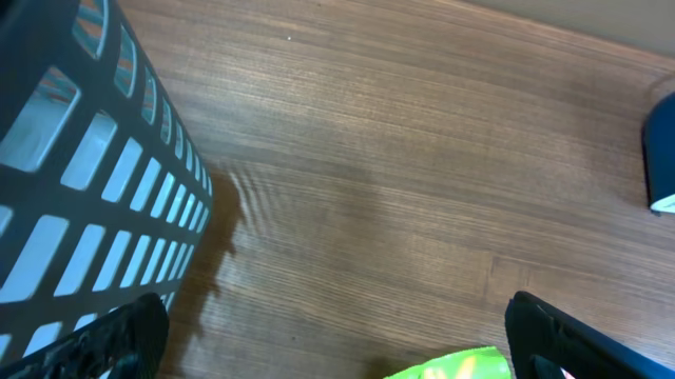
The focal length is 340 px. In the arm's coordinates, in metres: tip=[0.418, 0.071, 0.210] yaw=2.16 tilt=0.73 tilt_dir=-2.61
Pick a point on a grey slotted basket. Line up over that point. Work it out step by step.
Grey slotted basket: pixel (107, 190)
Where the gripper would land: (324, 293)
Offset right in the image: about -0.087 m
Offset up in the image: about 0.041 m
Image right, in the arm's axes = (cos(yaw), sin(yaw)) = (cos(2.16), sin(2.16)) = (-0.556, 0.831)
Image up, in the arm's axes = (-sin(yaw), cos(yaw)) = (-0.831, -0.556)
Move = offset right * image right + offset up * image up = -0.087 * (-0.556, 0.831) + 0.041 * (-0.831, -0.556) = (0.014, -0.095) m
New position = tip + move = (0.418, 0.071) + (0.014, -0.095) = (0.432, -0.024) m
Distance to move = sqrt(0.014^2 + (-0.095)^2) = 0.096 m
Lined up to begin with (within 0.02 m)? 0.096 >= 0.02, so no
